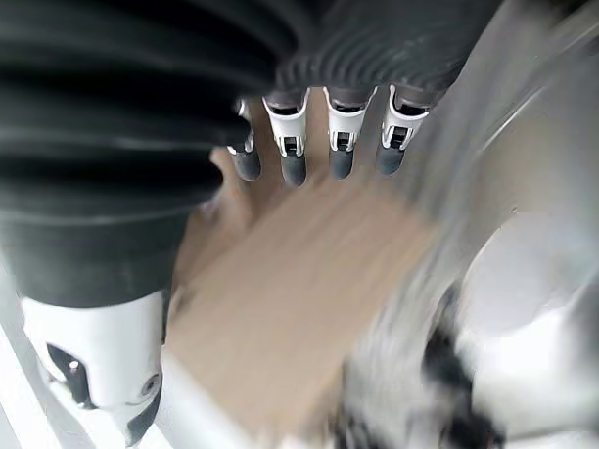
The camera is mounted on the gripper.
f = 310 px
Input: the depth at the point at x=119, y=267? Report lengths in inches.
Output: Somewhere near 2.3 in.
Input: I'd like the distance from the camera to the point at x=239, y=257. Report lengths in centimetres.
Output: 81.4 cm from the camera.
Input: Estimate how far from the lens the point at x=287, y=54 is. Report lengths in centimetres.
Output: The camera is 6.9 cm from the point at x=287, y=54.
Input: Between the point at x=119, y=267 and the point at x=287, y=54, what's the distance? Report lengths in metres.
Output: Estimated: 0.057 m.
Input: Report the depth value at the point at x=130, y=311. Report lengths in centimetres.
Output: Estimated at 6.7 cm.
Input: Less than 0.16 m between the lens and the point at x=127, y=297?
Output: yep
